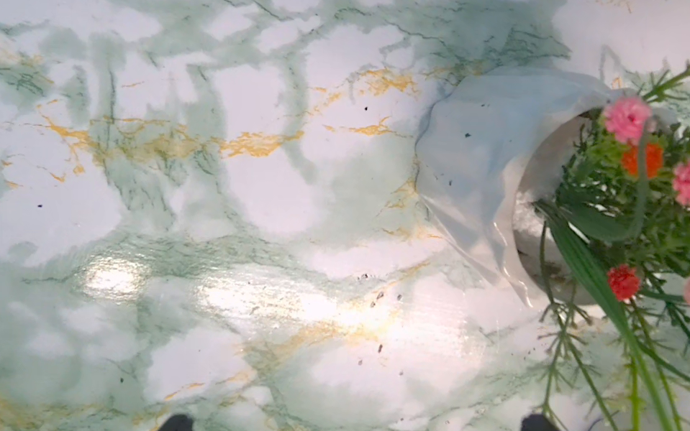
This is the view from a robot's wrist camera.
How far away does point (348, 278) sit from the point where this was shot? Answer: approx. 25 cm
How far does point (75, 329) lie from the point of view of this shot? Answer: approx. 23 cm
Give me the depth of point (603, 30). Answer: approx. 24 cm
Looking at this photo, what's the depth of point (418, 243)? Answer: approx. 26 cm
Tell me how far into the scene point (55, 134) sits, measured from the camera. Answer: approx. 20 cm
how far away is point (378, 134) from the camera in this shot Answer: approx. 23 cm
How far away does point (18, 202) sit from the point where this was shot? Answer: approx. 21 cm
